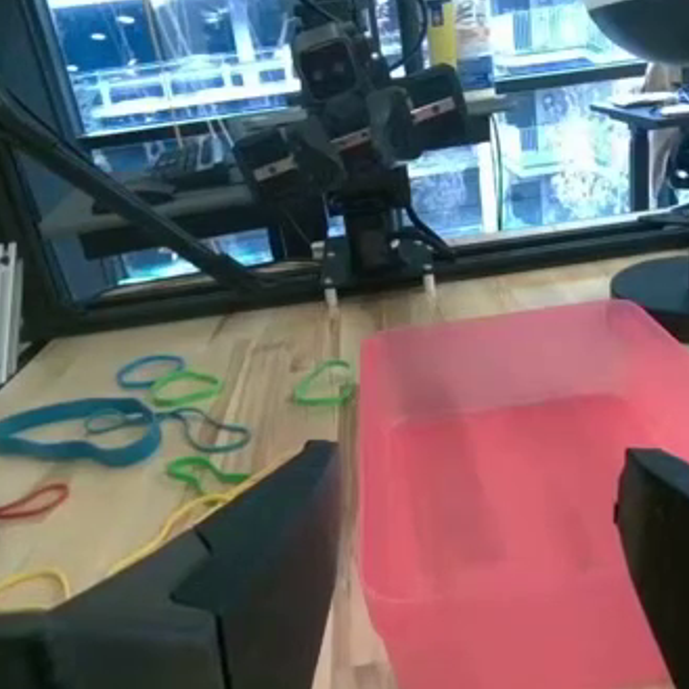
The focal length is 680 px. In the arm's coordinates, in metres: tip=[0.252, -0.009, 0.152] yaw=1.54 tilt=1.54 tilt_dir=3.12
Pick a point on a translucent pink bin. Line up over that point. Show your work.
Translucent pink bin: pixel (509, 401)
Going straight down, the gripper lands: below the picture
Error right in the picture ~ 0.028 m
Error up in the picture ~ 0.330 m
Picture right, in the arm's axes = (cos(yaw), sin(yaw)) = (cos(1.54), sin(1.54)) = (0.031, 1.000)
Picture up, in the arm's axes = (-sin(yaw), cos(yaw)) = (-1.000, 0.031)
Move = error right * picture right + error up * picture up = 0.028 * (0.031, 1.000) + 0.330 * (-1.000, 0.031) = (-0.329, 0.038) m
New position = tip + move = (0.252, -0.009) + (-0.329, 0.038) = (-0.077, 0.029) m
Distance to move = sqrt((-0.329)**2 + 0.038**2) = 0.331 m
Lined up before moving (within 0.02 m)? 0.331 >= 0.02, so no
